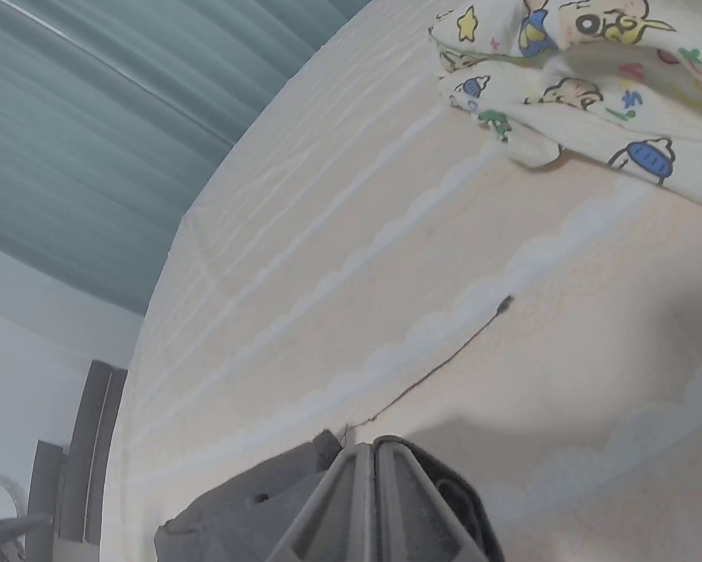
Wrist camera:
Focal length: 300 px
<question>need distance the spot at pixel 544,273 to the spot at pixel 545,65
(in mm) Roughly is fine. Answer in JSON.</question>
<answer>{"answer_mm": 110}</answer>
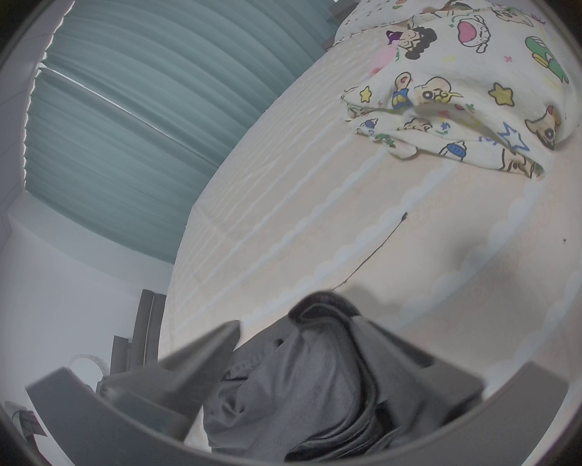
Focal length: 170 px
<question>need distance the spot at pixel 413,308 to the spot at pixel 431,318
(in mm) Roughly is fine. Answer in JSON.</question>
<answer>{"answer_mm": 15}</answer>
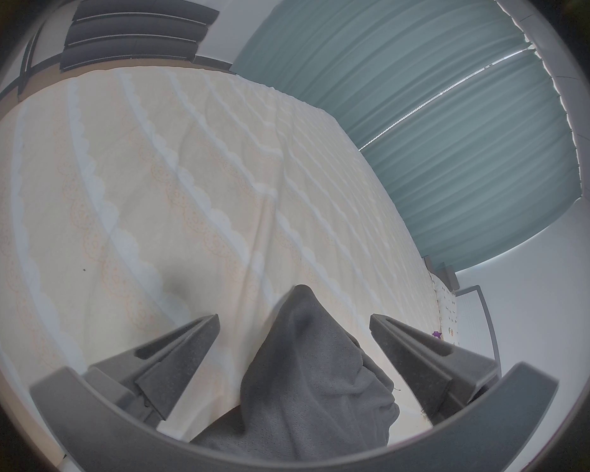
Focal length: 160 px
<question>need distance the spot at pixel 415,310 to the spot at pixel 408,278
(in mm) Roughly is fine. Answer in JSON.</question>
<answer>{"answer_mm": 122}</answer>
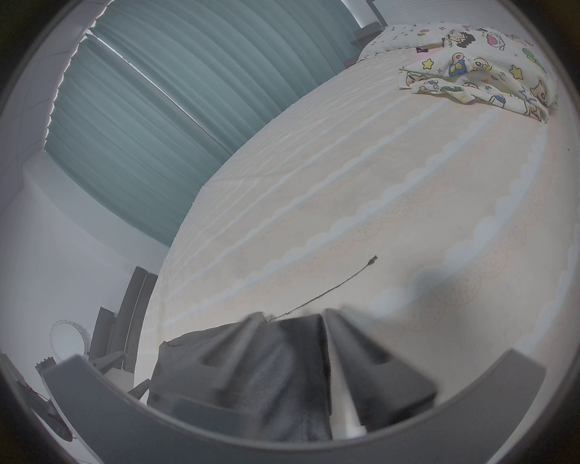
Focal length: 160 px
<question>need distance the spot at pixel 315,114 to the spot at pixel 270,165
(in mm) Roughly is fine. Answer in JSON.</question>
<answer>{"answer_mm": 231}</answer>
